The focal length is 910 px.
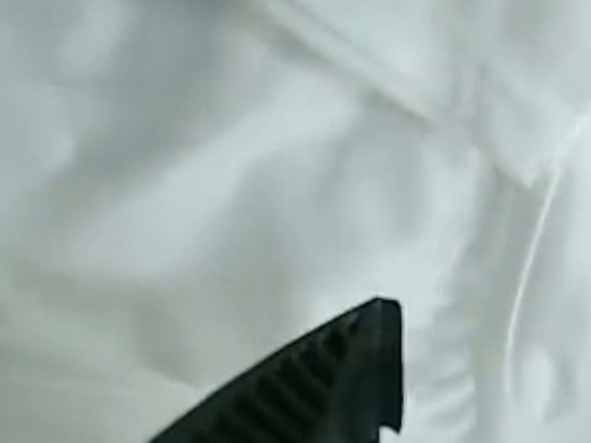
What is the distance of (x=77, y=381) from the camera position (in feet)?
0.724

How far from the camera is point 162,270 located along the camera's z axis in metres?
0.214

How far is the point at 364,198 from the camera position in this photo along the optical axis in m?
0.206

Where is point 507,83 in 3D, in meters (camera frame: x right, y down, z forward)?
(0.047, -0.031, 0.197)

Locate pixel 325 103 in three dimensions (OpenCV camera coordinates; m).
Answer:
(0.007, -0.026, 0.202)

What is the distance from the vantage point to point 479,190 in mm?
202

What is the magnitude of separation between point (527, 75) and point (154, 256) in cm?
9.3

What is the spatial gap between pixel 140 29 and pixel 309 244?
0.194ft

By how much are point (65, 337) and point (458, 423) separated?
0.092m

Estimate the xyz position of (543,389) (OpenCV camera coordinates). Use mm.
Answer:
(58, 40, 210)

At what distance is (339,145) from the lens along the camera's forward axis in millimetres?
204

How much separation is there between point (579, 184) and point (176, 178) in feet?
0.297

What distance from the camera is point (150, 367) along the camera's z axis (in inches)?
8.60

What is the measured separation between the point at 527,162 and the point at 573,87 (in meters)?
0.020

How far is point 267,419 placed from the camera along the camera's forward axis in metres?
0.108

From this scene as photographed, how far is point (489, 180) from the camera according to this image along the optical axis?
20.2cm

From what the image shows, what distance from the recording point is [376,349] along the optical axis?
0.124 meters
